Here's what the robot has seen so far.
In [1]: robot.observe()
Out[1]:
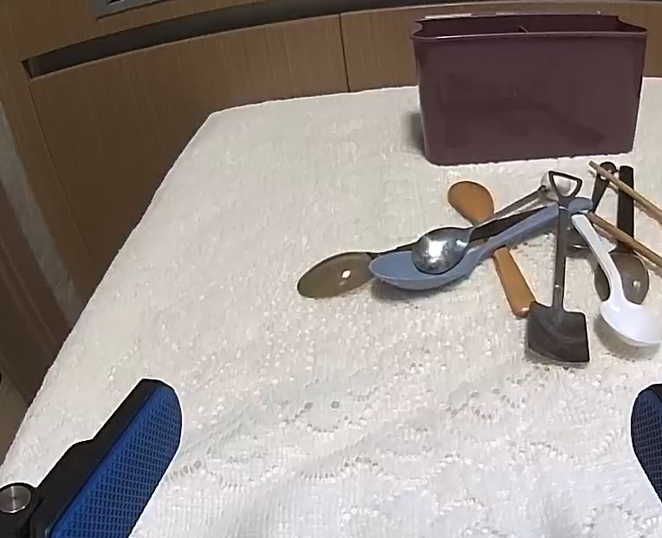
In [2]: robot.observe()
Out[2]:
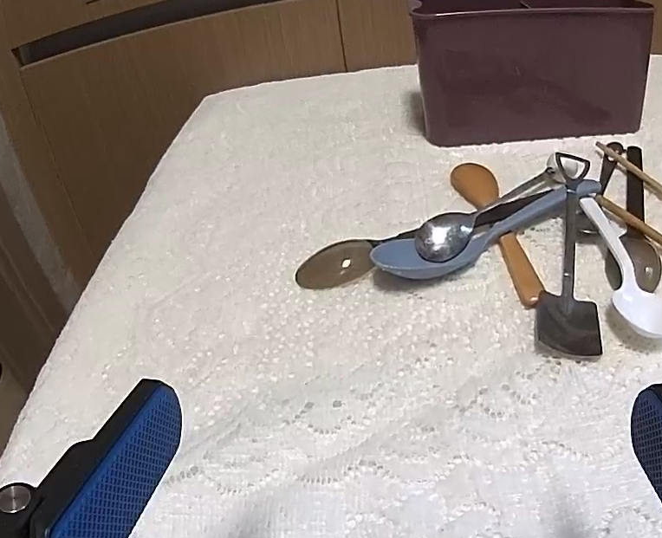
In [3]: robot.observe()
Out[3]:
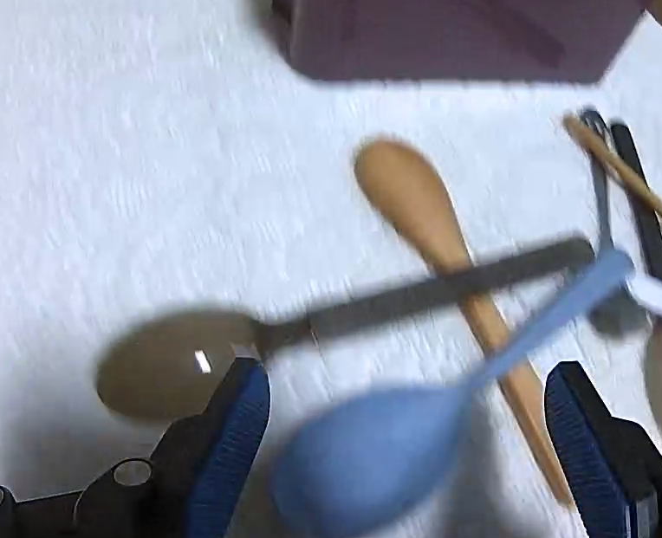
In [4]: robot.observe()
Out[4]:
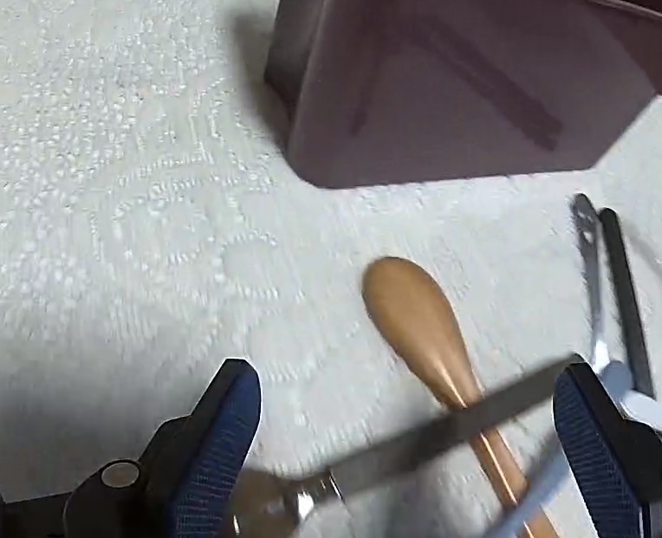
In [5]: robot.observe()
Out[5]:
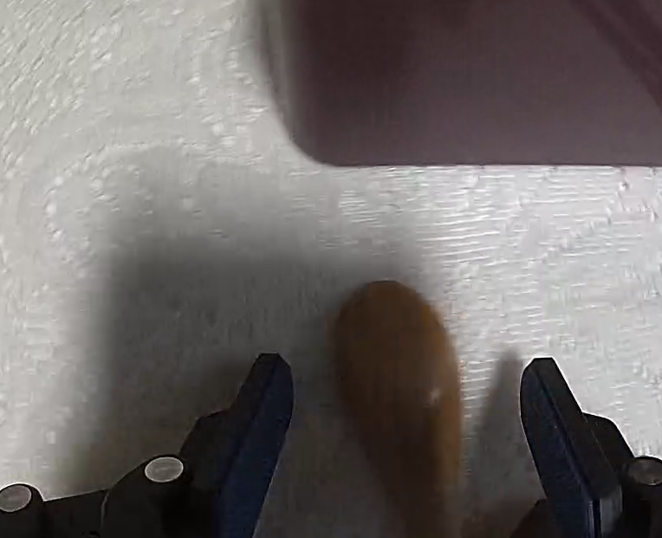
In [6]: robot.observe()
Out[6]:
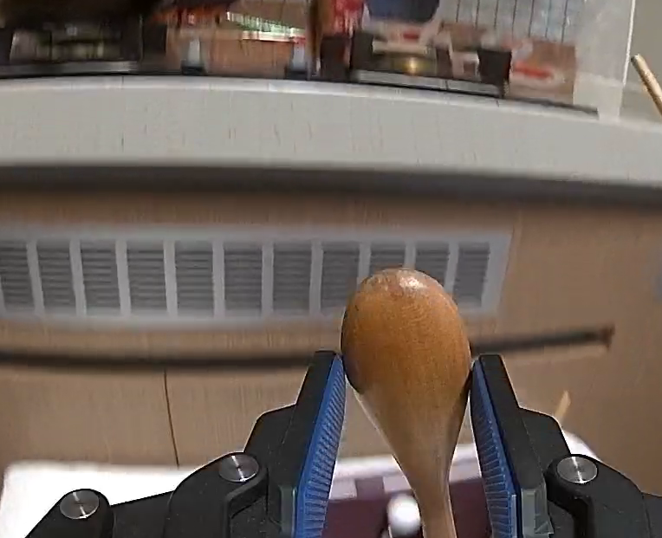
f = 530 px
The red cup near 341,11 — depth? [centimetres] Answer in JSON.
{"estimate_cm": 78.2}
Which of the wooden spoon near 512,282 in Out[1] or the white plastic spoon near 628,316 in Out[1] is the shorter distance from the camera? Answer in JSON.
{"estimate": "white plastic spoon"}
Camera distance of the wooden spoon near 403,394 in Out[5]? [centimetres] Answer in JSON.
{"estimate_cm": 12.2}
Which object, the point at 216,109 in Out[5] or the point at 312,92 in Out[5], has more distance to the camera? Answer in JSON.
{"estimate": "point at 216,109 in Out[5]"}
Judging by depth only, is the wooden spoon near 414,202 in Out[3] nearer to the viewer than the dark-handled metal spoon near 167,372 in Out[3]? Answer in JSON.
{"estimate": false}
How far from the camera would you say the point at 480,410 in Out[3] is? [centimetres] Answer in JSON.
{"estimate_cm": 14.9}
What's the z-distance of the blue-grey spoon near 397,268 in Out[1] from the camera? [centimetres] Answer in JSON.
{"estimate_cm": 29.2}
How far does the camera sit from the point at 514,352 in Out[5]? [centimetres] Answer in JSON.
{"estimate_cm": 13.2}
